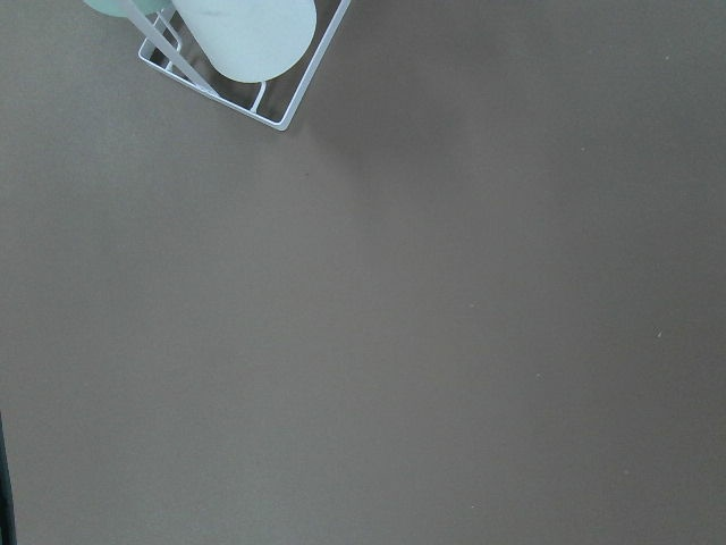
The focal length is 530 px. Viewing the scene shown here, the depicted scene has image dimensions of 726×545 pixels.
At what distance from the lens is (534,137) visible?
0.395 metres

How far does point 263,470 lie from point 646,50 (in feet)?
1.399

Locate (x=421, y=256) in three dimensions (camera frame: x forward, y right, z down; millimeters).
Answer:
(399, 44, -15)

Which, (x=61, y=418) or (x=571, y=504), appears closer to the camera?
(x=571, y=504)

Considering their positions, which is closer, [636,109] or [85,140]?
[636,109]

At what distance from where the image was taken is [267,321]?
0.408 m

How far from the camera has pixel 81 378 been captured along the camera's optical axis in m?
0.421

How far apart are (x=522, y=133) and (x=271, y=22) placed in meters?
0.201

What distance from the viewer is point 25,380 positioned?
42.6 centimetres

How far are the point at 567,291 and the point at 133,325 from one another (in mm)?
335

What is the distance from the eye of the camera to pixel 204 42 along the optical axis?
307mm

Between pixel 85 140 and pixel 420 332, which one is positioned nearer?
pixel 420 332

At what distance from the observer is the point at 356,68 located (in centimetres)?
41.1

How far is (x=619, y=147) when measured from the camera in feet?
1.276

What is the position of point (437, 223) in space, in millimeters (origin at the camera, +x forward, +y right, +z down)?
(399, 56, -40)

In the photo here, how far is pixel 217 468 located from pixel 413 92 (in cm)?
32.6

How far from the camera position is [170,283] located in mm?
418

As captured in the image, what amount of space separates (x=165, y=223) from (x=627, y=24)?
0.385 metres

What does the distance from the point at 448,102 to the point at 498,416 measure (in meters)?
0.238

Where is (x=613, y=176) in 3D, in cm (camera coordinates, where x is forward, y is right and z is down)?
(38.9, 18.4, -7.3)

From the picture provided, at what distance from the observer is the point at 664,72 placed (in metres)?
0.389
